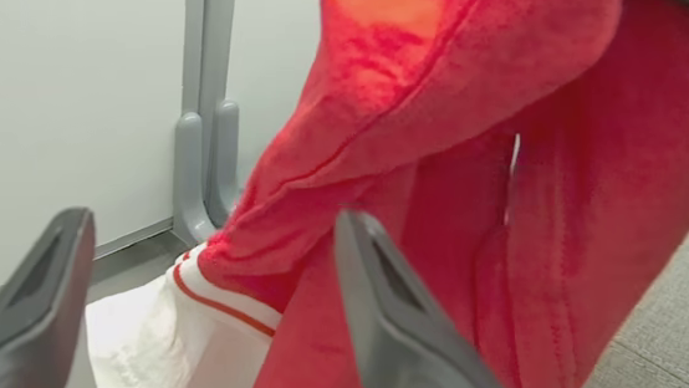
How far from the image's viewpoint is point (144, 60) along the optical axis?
28.56 inches

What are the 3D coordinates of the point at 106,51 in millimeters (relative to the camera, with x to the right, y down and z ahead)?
(-274, -170, 676)

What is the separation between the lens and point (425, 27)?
0.142 meters

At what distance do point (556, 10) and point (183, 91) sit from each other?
713mm

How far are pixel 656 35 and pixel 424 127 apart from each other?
0.082 meters

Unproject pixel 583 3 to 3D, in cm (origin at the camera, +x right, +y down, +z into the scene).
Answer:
(4.7, -3.8, 13.8)

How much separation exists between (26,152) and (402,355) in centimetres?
67.3

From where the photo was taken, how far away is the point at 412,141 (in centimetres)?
14.8

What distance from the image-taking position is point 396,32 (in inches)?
5.61

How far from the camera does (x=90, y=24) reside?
2.122 ft

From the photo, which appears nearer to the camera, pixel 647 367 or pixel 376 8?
pixel 376 8

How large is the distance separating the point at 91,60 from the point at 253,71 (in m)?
0.268

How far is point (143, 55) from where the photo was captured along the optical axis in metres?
0.722

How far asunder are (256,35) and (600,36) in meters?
0.758

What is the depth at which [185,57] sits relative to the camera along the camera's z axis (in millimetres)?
775

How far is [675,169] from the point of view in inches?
7.32

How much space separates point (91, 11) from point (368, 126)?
0.602 metres

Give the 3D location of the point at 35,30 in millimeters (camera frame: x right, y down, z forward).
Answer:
(-323, -178, 597)

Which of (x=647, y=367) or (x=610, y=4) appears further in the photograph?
(x=647, y=367)

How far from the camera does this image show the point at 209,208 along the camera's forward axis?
2.992 ft
